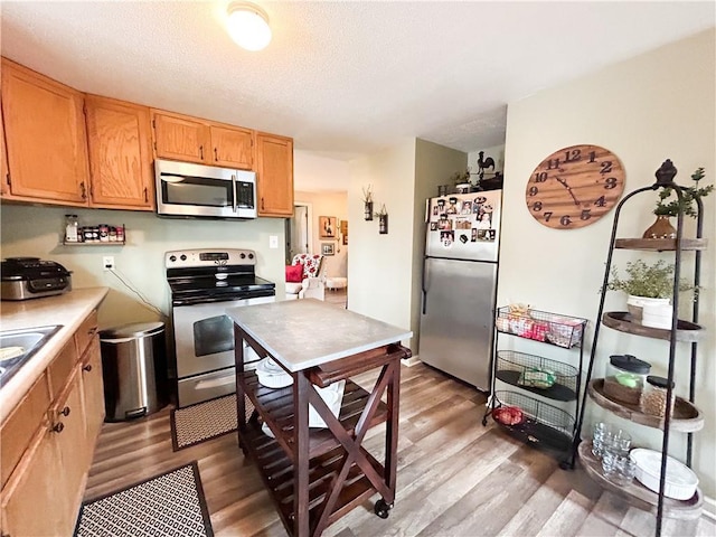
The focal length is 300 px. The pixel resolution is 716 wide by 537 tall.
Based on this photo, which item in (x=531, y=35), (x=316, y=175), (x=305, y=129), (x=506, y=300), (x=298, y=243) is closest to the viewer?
(x=531, y=35)

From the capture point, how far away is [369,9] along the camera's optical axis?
130 centimetres

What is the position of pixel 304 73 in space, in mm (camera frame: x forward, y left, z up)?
(1824, 320, 1174)

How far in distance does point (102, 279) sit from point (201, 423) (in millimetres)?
1412

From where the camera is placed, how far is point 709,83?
146cm

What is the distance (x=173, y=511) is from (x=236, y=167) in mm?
2463

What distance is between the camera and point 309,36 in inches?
58.8

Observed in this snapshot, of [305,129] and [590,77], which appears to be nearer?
[590,77]

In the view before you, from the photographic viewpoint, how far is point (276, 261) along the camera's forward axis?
129 inches

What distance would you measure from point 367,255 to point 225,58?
7.93 ft

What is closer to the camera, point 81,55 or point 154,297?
point 81,55

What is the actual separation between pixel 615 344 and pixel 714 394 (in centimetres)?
42

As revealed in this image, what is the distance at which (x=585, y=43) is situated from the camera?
5.06 feet

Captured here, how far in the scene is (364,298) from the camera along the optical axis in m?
3.79

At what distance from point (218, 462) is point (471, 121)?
3095mm

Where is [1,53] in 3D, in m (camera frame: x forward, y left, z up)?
(1.61, 1.89, 1.14)

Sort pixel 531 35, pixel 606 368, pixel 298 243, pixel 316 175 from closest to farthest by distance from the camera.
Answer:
pixel 531 35 → pixel 606 368 → pixel 316 175 → pixel 298 243

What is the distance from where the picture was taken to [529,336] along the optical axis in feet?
6.64

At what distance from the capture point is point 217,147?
2643mm

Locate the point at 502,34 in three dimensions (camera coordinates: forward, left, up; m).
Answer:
(1.47, -0.70, 1.13)

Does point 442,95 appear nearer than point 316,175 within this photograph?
Yes

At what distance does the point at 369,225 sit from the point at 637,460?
9.45 ft

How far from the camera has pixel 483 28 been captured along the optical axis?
1422mm
